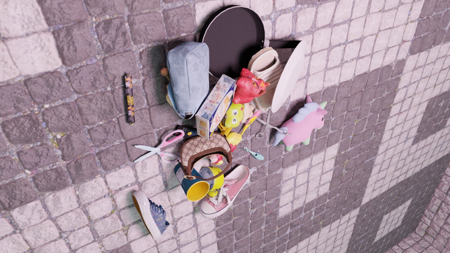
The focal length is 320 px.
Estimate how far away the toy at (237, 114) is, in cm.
104.0
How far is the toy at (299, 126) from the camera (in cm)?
118.7
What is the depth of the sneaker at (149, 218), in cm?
105.0
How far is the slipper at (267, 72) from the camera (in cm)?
99.8
